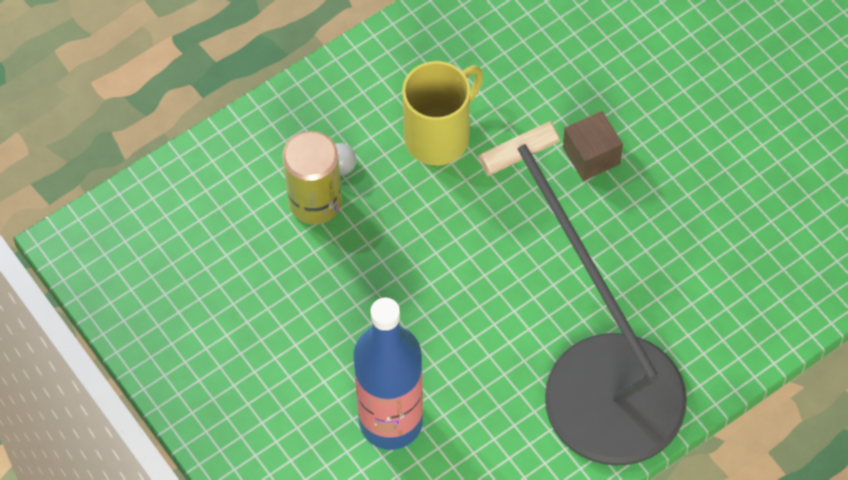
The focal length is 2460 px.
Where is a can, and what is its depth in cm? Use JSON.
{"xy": [312, 177], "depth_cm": 290.9}
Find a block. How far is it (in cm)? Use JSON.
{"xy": [592, 145], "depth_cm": 300.2}
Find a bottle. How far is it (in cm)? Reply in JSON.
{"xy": [388, 380], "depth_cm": 270.9}
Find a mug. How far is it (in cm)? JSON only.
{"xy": [438, 111], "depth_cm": 308.2}
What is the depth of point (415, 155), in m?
3.050
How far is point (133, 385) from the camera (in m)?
2.921
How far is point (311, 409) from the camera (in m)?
2.905
